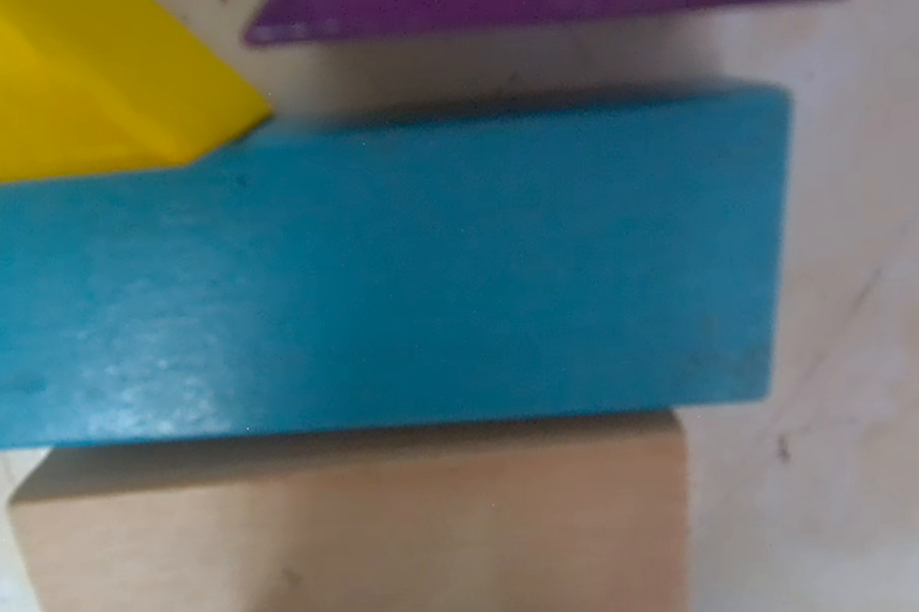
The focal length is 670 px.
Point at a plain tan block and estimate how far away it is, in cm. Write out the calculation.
Position in the image: (296, 548)
Edges: (26, 564), (687, 524)
Apparent size = sqrt((687 - 26)^2 + (564 - 524)^2) = 662 px
Actual size ≈ 7.7 cm
Depth = focal length * actual size / apparent size = 670 * 7.7 / 662 = 7.8 cm
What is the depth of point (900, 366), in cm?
8.3
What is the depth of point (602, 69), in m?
0.07
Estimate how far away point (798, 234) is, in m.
0.08
